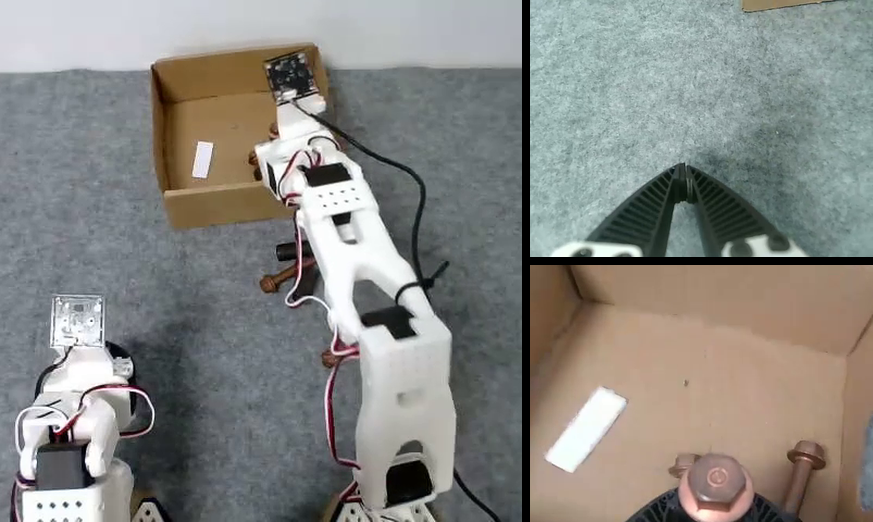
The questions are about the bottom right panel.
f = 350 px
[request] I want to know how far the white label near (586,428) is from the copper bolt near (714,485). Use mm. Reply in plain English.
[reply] Measured in 3D, the distance from the white label near (586,428) to the copper bolt near (714,485) is 120 mm.
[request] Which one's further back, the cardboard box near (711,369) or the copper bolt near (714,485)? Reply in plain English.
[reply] Looking at the cardboard box near (711,369) and the copper bolt near (714,485), the one further back is the cardboard box.
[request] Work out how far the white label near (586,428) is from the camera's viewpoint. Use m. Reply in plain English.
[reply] Looking through the camera, the white label near (586,428) is about 0.196 m away.
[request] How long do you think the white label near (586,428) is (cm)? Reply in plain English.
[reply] The span of the white label near (586,428) along its longest direction is 5.2 cm.
